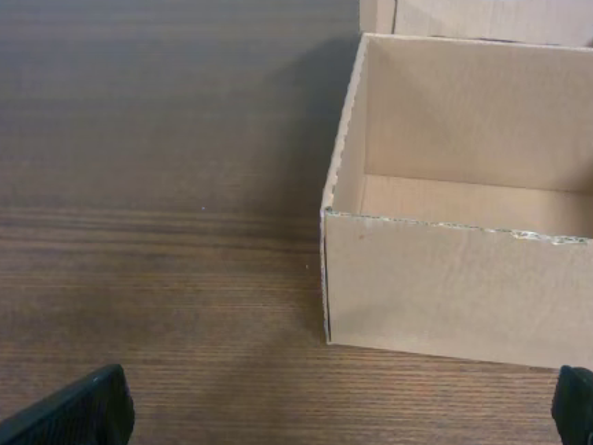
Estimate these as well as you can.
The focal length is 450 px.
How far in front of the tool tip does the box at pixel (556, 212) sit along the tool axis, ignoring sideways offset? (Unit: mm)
201
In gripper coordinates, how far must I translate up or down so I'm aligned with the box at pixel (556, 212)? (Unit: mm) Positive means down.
43
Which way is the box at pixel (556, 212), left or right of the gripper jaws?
right
